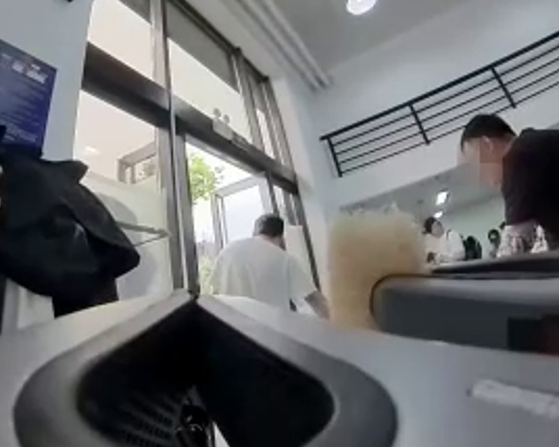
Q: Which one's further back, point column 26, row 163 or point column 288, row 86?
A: Point column 288, row 86 lies farther out.
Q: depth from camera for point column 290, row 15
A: Looks like 4.83 metres.
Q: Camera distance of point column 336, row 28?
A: Somewhere near 5.39 metres.
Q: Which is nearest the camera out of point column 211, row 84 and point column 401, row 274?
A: That's point column 401, row 274.
